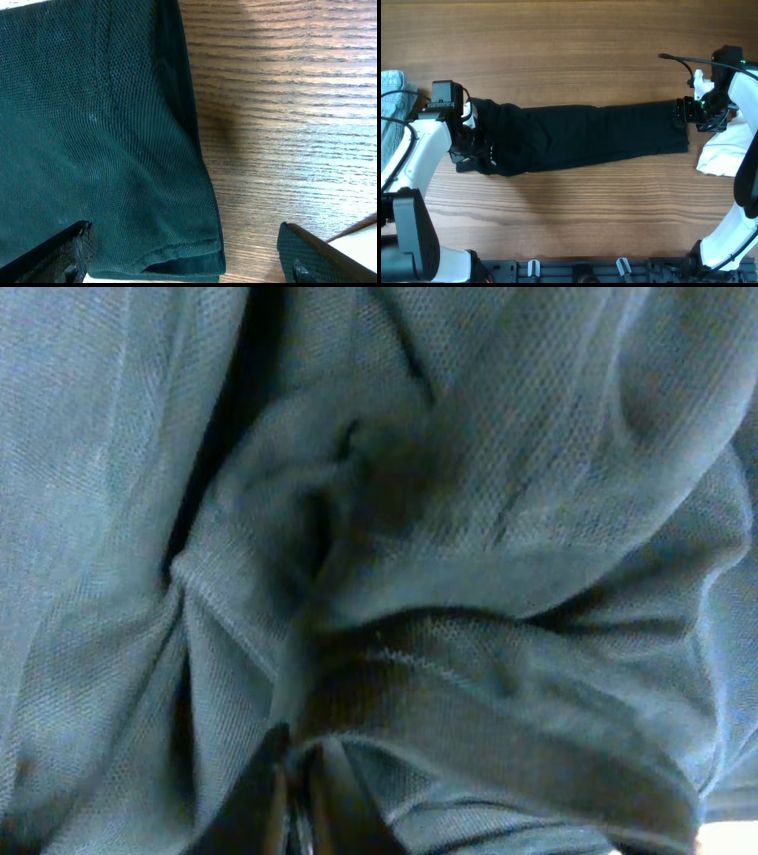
* **forward reach from fingertips to the dark knit fabric near (400, 571):** 1.9 cm
* **tool-frame planar TCP move to the dark knit fabric near (400, 571):** Right: 1.9 cm / up: 2.9 cm
